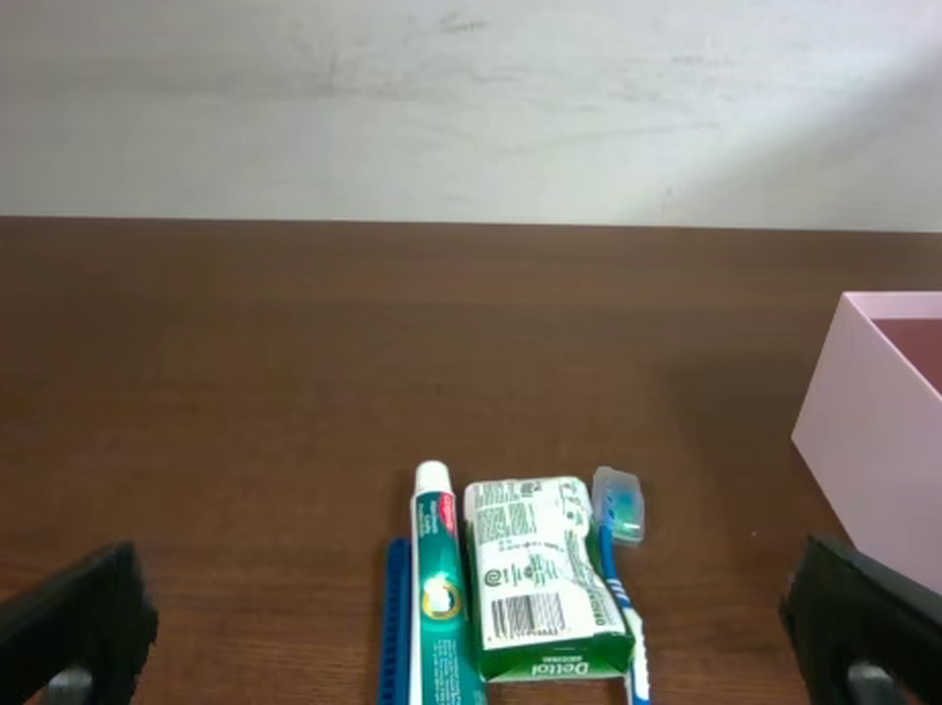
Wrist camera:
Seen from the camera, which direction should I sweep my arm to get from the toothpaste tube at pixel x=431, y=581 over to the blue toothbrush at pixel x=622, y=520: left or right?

right

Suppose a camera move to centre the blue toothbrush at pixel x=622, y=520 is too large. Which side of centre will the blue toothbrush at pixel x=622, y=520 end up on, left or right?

left

